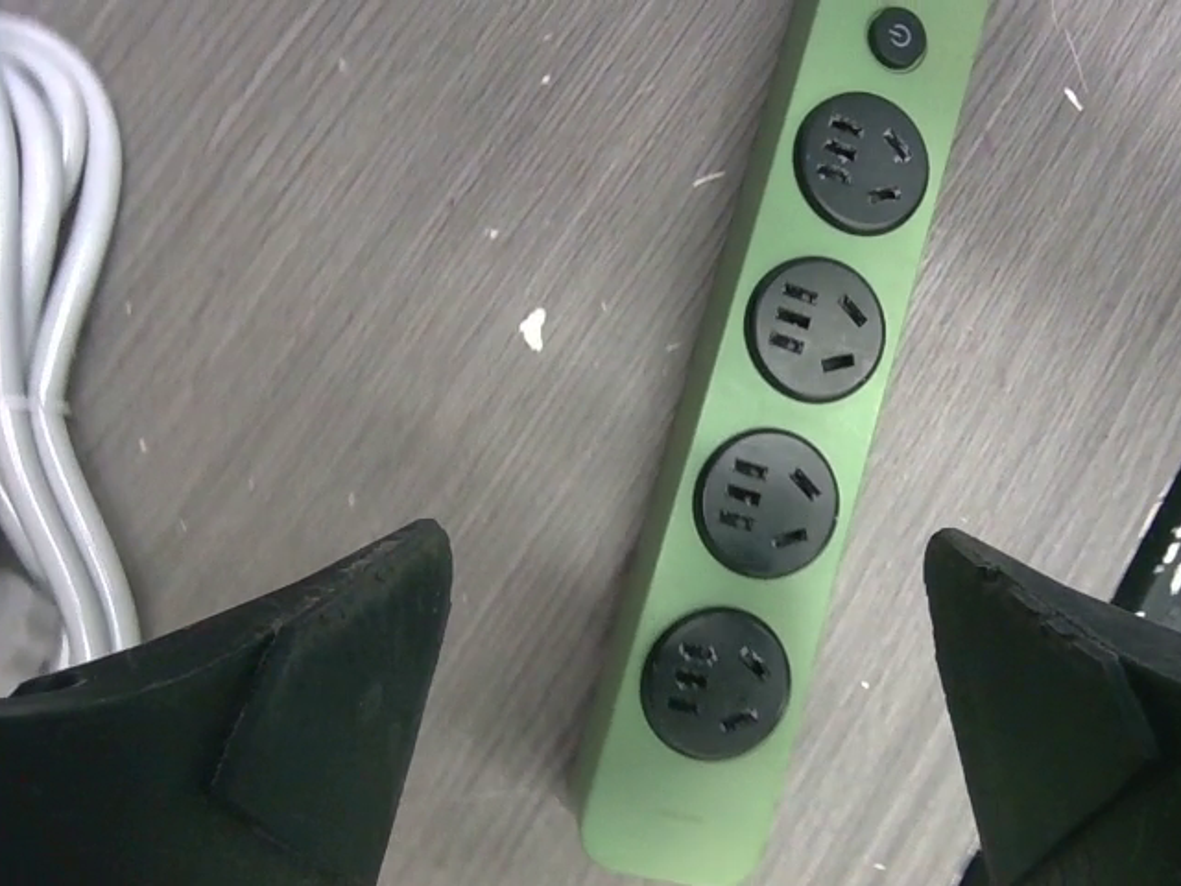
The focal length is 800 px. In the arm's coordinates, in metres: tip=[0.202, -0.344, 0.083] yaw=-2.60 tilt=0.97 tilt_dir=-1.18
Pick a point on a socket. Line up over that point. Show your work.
Socket: at (718, 669)
Spot straight below the gripper: (651, 537)
Offset right in the picture ~ 0.015 m
Offset up in the picture ~ -0.031 m
Picture right, in the arm's axes = (cos(yaw), sin(yaw)) = (cos(-2.60), sin(-2.60)) = (-0.857, -0.516)
Picture up, in the arm's axes = (-sin(yaw), cos(yaw)) = (0.516, -0.857)
Move = offset right * picture right + offset up * picture up = 0.015 * (-0.857, -0.516) + (-0.031) * (0.516, -0.857) = (-0.029, 0.019) m
Goal = tip + move = (0.202, -0.344) + (-0.029, 0.019) = (0.173, -0.325) m
Distance to move = sqrt((-0.029)**2 + 0.019**2) = 0.035 m
Lined up already (within 0.02 m)? 0.035 >= 0.02, so no
